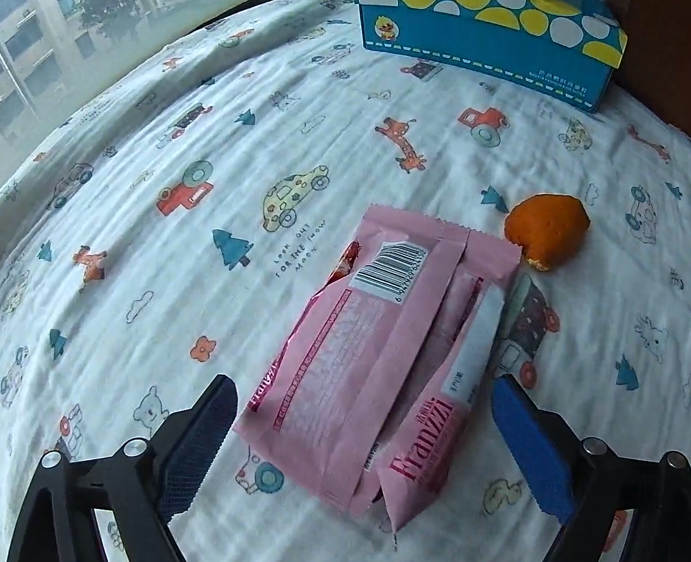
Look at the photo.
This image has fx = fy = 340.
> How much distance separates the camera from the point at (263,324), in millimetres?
146 mm
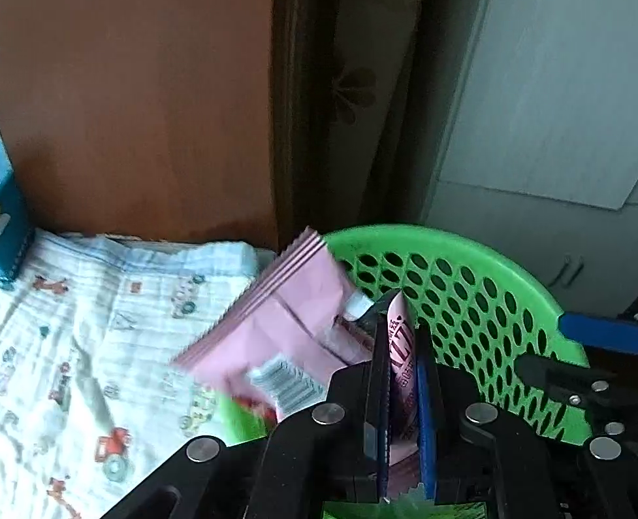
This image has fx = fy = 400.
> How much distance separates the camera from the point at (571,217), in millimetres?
616 mm
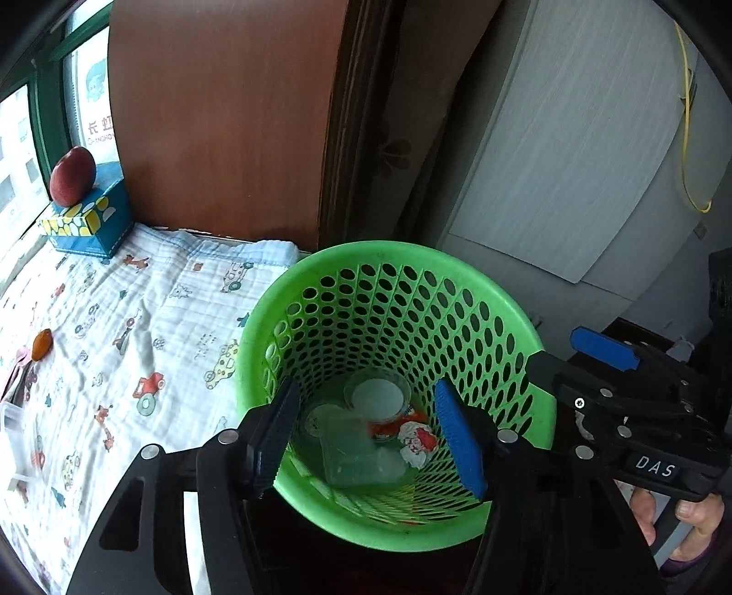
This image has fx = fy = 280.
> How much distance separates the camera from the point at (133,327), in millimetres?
226 mm
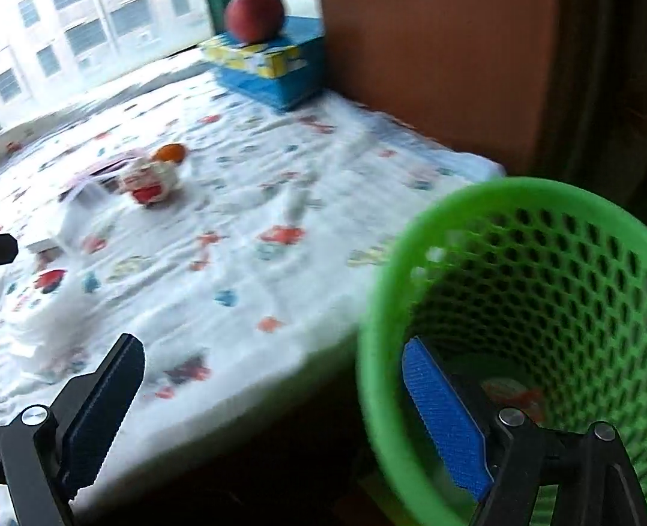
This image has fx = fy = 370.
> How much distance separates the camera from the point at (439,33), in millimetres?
290 mm
